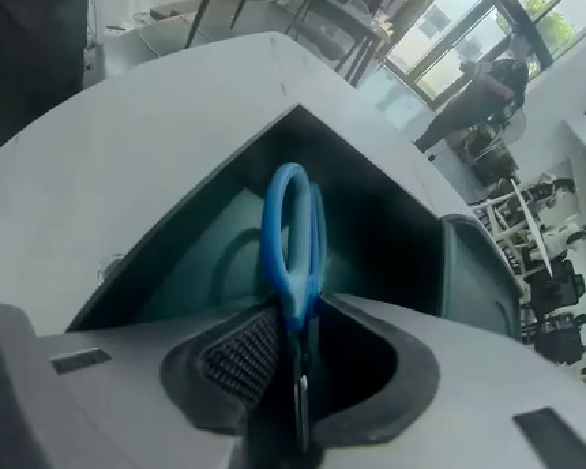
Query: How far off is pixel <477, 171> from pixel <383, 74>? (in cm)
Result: 266
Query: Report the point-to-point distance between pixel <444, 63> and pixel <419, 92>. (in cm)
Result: 76
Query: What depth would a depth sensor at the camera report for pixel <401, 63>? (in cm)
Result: 268
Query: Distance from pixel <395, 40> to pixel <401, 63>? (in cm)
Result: 64
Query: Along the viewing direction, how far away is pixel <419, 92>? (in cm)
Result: 300
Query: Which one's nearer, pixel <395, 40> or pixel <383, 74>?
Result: pixel <395, 40>
